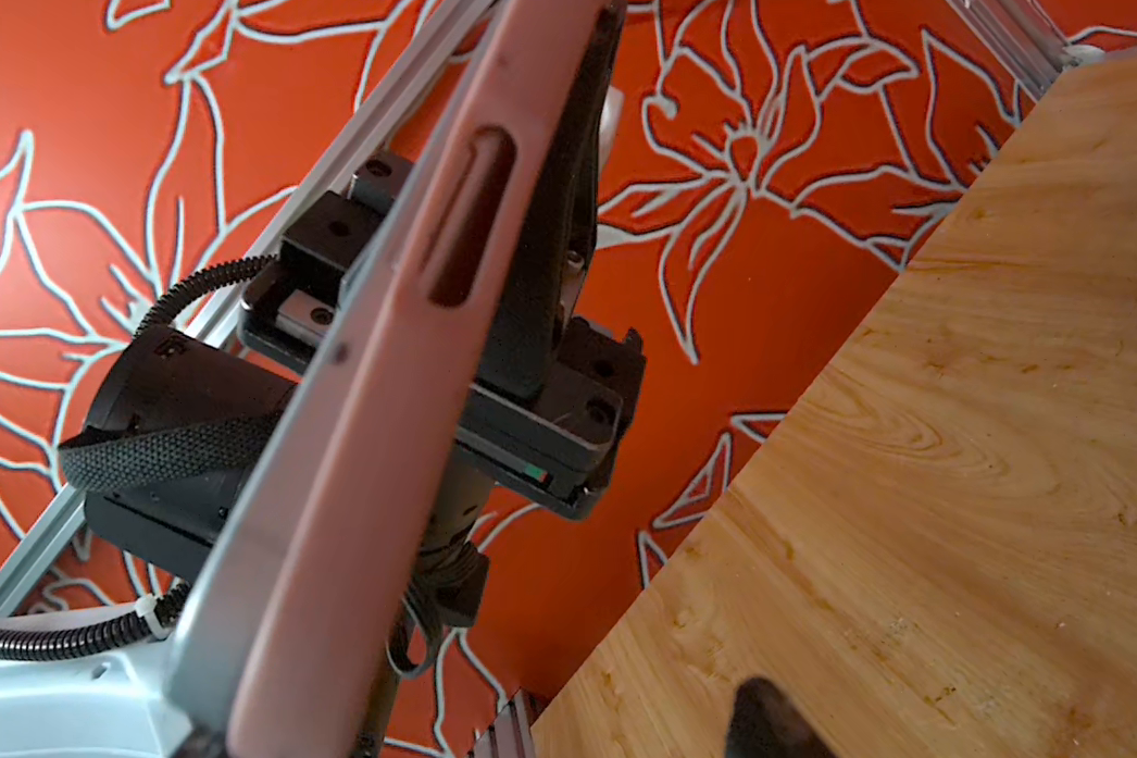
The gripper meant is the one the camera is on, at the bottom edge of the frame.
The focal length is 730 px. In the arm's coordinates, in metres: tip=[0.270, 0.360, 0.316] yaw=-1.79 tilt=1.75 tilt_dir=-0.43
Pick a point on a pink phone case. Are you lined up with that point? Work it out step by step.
Pink phone case: at (367, 426)
Going straight down, the gripper lands: below the image
Error right in the image: about 0.025 m
Error up in the image: about -0.019 m, after correcting for the viewing angle (in raw pixels, the point is above the landing spot)
Image right, in the arm's axes = (cos(yaw), sin(yaw)) = (cos(-1.79), sin(-1.79)) = (-0.217, -0.976)
Image up, in the arm's axes = (-sin(yaw), cos(yaw)) = (0.976, -0.217)
Move = error right * image right + error up * image up = 0.025 * (-0.217, -0.976) + (-0.019) * (0.976, -0.217) = (-0.024, -0.020) m
New position = tip + move = (0.270, 0.360) + (-0.024, -0.020) = (0.246, 0.340) m
Distance to move = sqrt((-0.024)^2 + (-0.020)^2) = 0.031 m
Lined up (within 0.02 m)? 0.031 >= 0.02, so no
